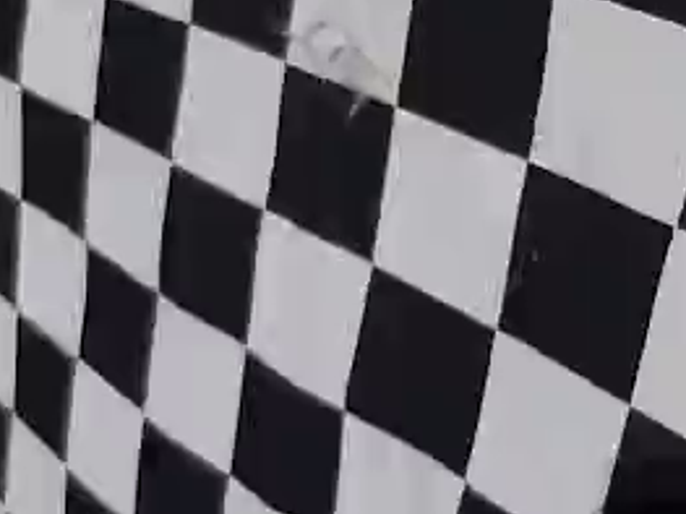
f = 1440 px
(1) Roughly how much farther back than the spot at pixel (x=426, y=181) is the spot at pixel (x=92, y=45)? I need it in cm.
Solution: 4 centimeters.
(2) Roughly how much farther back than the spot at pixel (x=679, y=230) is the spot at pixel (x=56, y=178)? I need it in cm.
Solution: 8 centimeters.
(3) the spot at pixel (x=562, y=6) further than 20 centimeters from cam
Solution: No.
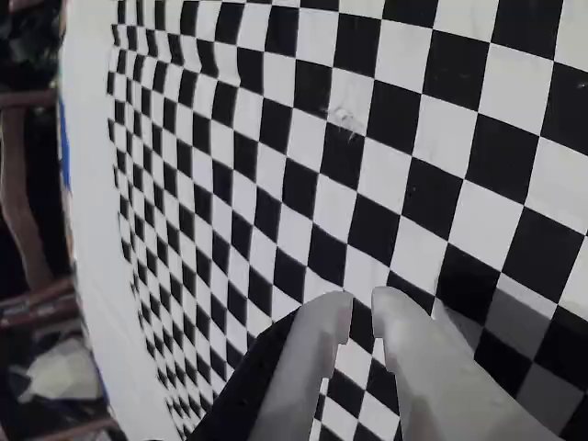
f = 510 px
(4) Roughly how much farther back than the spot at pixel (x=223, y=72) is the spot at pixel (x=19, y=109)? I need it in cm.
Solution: 50 centimeters.
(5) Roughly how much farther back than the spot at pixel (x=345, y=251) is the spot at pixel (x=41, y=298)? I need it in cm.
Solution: 55 centimeters.
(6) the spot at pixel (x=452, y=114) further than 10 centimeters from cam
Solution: Yes.
